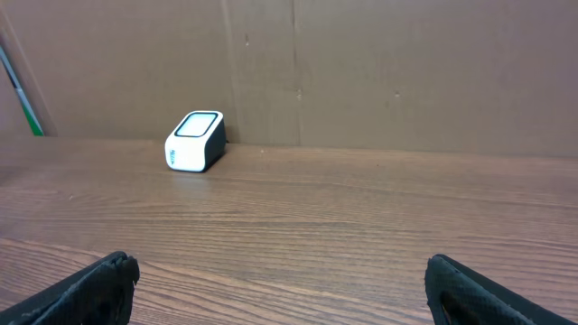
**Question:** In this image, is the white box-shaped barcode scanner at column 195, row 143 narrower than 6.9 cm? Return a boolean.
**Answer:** False

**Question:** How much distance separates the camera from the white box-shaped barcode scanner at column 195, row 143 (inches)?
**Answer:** 21.8

